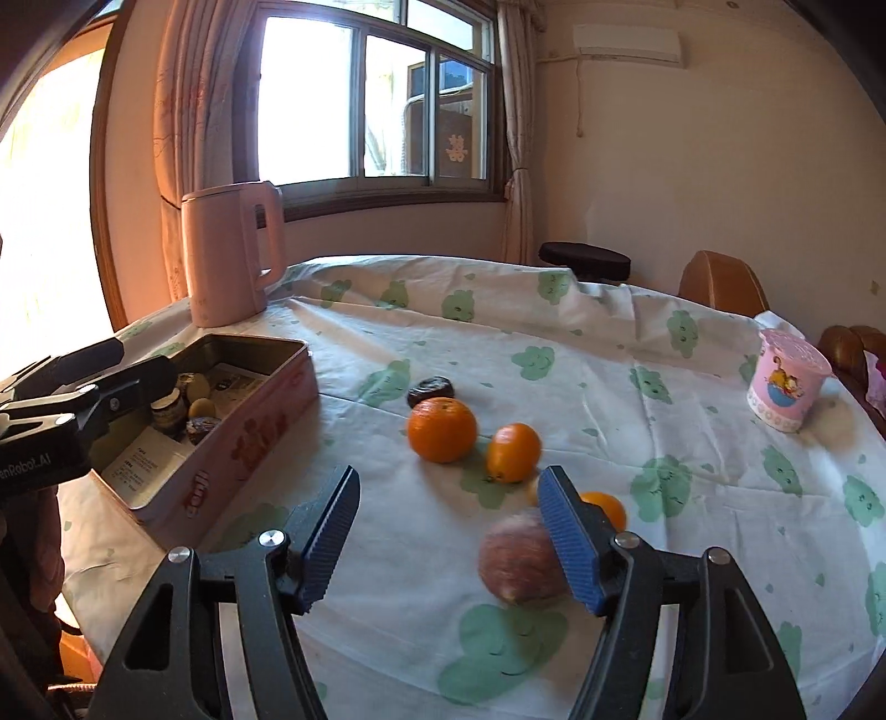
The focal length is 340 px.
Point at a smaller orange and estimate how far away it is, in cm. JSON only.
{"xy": [513, 452], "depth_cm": 19.9}
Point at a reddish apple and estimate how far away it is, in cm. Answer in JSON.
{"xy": [518, 562], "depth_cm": 12.1}
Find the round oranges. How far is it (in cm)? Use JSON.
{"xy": [443, 430], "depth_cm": 21.1}
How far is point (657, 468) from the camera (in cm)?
20.4
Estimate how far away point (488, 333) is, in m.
0.39
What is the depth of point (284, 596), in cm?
5.7
